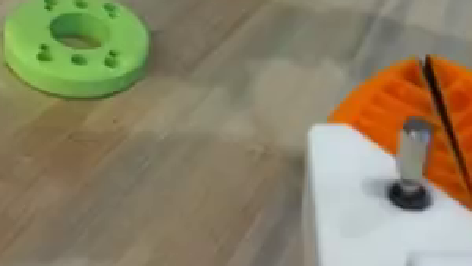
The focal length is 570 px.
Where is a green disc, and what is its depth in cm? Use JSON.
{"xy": [74, 33], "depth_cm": 38.4}
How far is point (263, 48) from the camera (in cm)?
44.8
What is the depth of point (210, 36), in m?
0.44
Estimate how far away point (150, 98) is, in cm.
36.8
